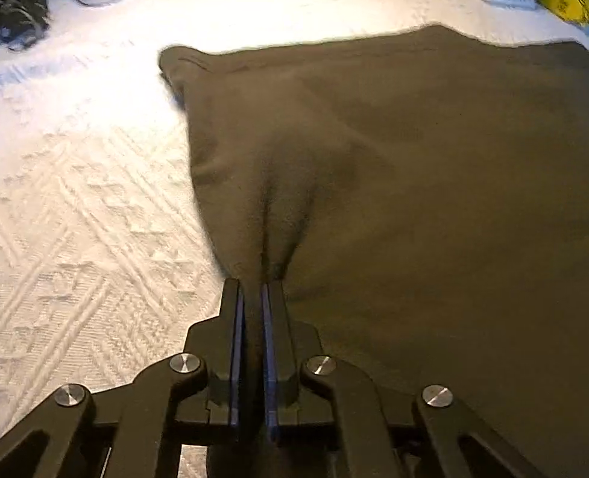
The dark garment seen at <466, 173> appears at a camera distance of 0.165 metres.
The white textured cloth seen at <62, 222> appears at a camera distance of 0.139 metres.
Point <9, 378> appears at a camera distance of 0.104 metres.
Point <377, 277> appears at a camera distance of 0.134 metres.
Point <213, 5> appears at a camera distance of 0.237 metres.
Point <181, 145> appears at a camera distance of 0.165 metres.
